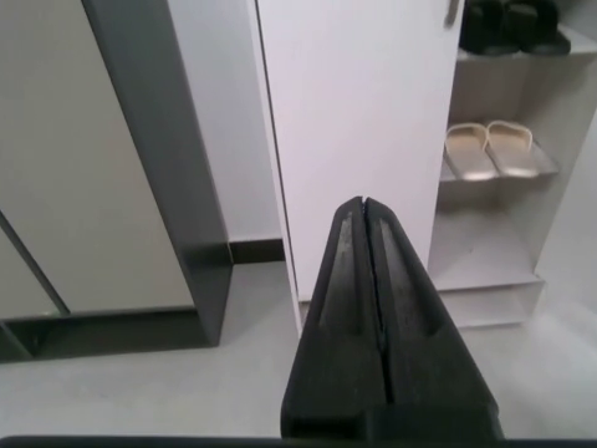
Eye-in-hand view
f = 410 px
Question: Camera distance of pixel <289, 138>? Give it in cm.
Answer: About 65.4 centimeters.

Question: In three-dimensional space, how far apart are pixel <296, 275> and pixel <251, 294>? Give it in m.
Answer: About 0.309 meters.

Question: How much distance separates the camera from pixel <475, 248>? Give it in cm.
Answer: About 93.2 centimeters.

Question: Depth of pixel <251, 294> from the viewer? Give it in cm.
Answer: About 111.2 centimeters.

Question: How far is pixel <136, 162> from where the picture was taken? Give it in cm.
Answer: About 67.9 centimeters.

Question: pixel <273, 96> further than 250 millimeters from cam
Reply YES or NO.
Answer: YES.

